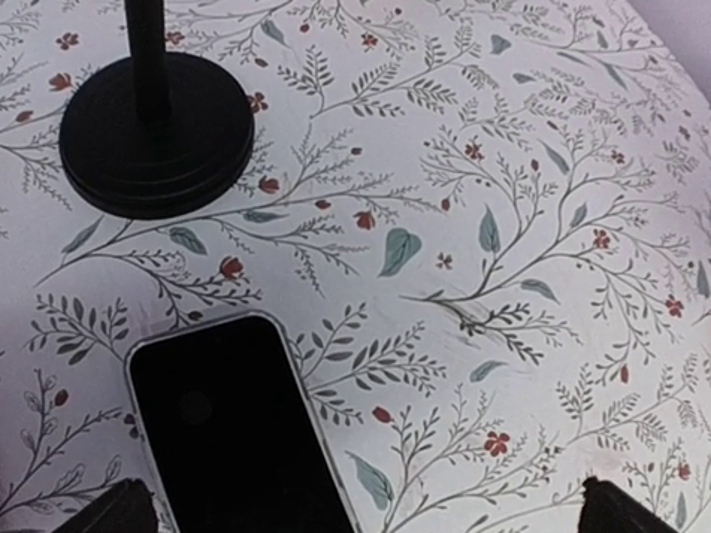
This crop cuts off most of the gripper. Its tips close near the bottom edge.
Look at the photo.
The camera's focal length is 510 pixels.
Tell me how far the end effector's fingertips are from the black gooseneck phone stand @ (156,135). 222 mm
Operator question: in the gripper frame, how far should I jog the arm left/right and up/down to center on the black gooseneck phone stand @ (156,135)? left: 110 mm and up: 39 mm
